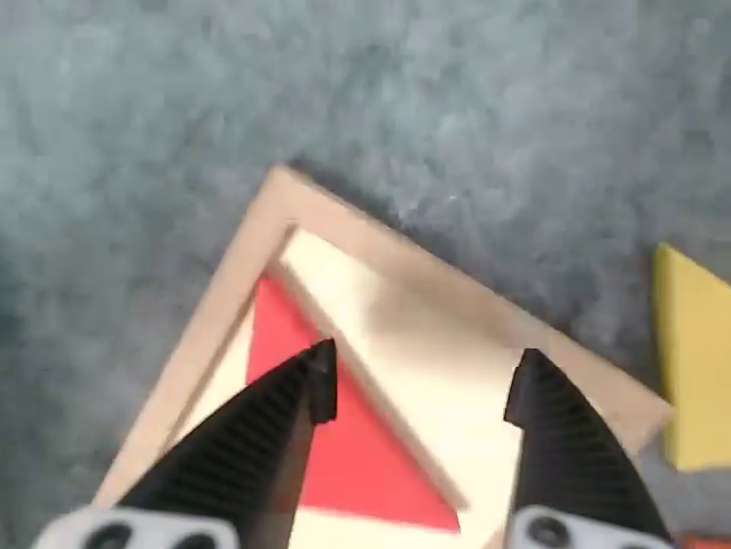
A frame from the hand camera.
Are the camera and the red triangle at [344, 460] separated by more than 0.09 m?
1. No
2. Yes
2
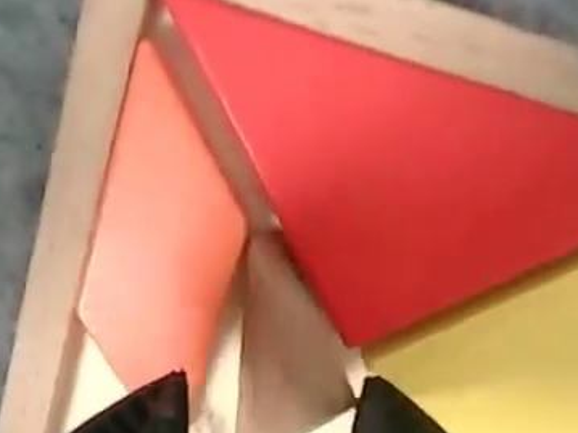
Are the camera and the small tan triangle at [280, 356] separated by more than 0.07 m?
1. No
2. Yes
2
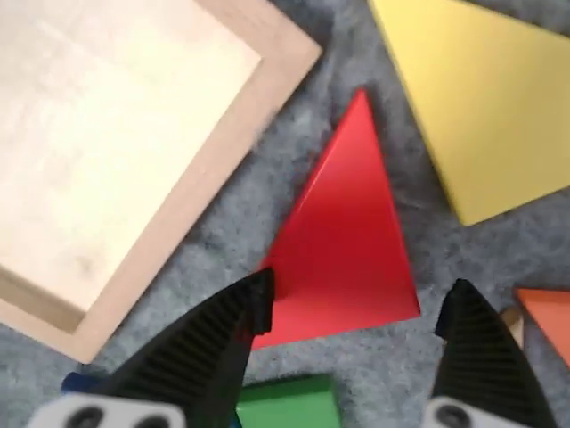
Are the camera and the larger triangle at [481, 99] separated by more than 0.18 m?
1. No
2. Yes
1
